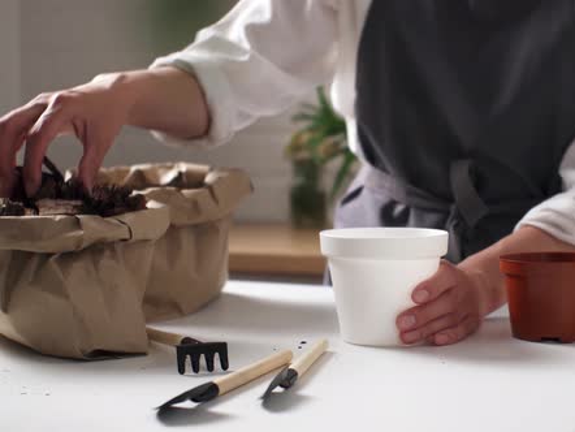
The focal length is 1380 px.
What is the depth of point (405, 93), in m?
2.133
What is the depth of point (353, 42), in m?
2.179
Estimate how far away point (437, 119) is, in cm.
211.5
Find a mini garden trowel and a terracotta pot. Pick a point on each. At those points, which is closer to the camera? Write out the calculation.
Mini garden trowel: pixel (230, 380), depth ~ 137.3 cm
Terracotta pot: pixel (554, 296), depth ~ 159.6 cm
Depths: 137.3 < 159.6
Closer to the camera: mini garden trowel
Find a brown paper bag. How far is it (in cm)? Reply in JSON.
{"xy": [187, 230], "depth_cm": 176.1}
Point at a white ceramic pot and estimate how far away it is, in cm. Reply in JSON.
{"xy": [379, 276], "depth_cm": 154.8}
